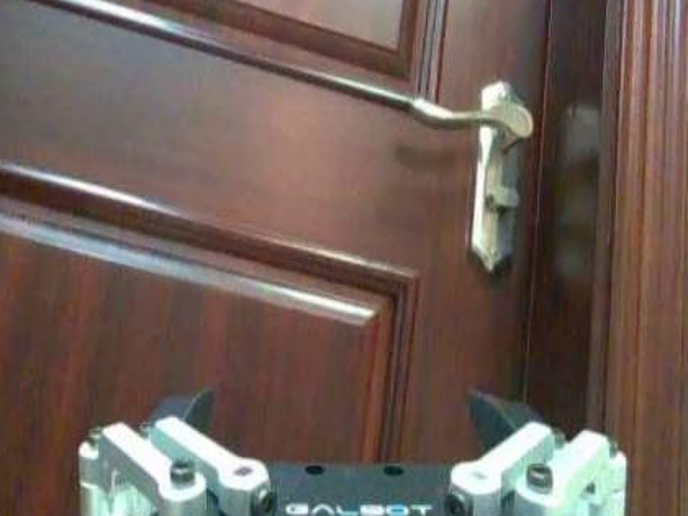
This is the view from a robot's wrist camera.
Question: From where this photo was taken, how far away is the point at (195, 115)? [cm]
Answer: Approximately 49.1 centimetres.

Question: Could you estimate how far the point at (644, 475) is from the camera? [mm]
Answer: Its depth is about 410 millimetres.

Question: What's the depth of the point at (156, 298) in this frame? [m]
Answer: 0.468 metres from the camera.

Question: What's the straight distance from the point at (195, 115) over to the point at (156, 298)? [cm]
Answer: roughly 13.4 centimetres

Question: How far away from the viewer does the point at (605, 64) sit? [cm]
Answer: Looks like 47.8 centimetres.

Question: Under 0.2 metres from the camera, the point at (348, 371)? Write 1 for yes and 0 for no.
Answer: 0

